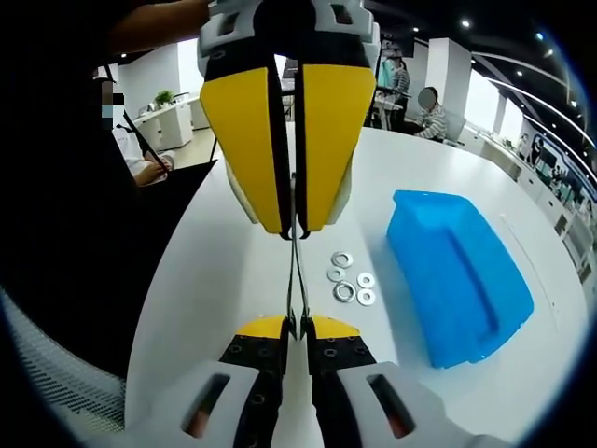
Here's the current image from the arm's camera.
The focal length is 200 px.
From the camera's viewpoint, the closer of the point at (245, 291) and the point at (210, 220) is the point at (245, 291).
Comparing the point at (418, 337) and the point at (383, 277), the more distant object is the point at (383, 277).
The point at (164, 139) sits 242cm from the camera.
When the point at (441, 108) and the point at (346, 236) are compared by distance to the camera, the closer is the point at (346, 236).
